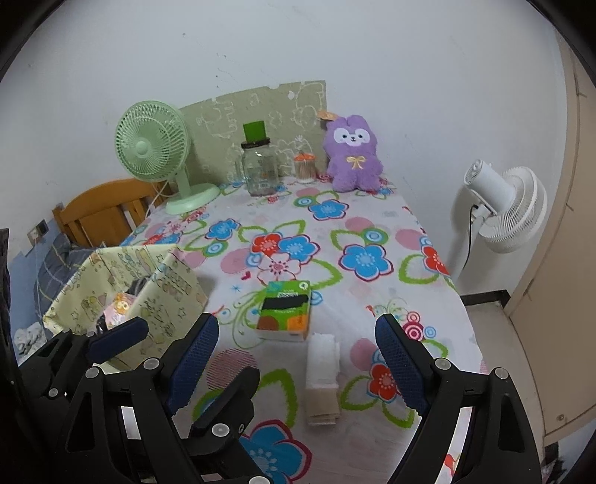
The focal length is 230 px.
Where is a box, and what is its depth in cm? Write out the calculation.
Position in the image: (288, 323)
Edges: (261, 308), (309, 311)
Size in the image = √((309 - 261)² + (311 - 308)²) = 48 px
Physical size ≈ 5.3 cm
Distance from the camera = focal length · physical size / size in the image = 230 · 5.3 / 48 = 25.4 cm
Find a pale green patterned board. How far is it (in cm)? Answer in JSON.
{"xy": [288, 108], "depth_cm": 54.1}
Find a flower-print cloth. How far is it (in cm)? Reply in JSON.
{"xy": [369, 261], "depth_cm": 32.5}
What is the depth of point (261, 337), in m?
0.24
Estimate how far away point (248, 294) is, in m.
0.30
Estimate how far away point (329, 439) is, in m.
0.15
